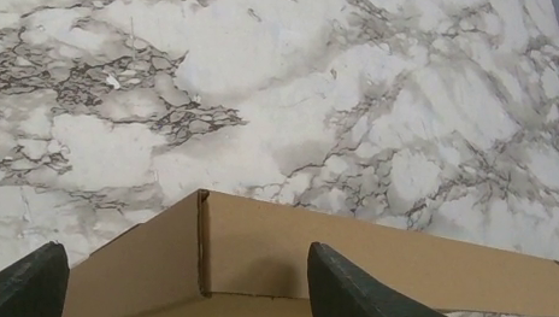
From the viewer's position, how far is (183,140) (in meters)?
0.30

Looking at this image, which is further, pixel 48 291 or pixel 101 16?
pixel 101 16

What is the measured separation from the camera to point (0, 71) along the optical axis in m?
0.24

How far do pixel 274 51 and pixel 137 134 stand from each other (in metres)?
0.13

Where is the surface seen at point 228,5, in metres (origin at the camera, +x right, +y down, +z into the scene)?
(-0.036, -0.103, 0.358)

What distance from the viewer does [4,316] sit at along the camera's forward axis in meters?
0.09

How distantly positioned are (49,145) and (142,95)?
2.52 inches

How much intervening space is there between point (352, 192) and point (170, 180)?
150 mm

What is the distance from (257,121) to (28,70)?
0.15 meters

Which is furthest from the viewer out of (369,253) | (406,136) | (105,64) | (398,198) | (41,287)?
(406,136)

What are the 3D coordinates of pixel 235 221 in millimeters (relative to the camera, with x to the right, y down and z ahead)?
(-12, 17, 143)

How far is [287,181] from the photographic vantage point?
350mm

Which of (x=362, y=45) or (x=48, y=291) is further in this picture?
(x=362, y=45)

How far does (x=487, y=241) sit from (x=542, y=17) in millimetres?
362

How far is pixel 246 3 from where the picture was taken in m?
0.37

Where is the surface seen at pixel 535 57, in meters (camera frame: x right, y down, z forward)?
(0.298, -0.118, 0.663)

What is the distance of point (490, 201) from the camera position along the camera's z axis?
20.15 inches

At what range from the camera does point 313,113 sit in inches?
15.17

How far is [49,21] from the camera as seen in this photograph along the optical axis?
0.882ft

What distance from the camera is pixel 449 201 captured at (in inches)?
18.44

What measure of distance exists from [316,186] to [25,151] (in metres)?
0.20

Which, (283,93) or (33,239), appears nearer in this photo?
(33,239)

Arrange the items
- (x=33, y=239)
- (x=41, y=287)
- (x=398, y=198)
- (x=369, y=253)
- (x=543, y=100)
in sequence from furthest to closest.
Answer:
1. (x=543, y=100)
2. (x=398, y=198)
3. (x=33, y=239)
4. (x=369, y=253)
5. (x=41, y=287)
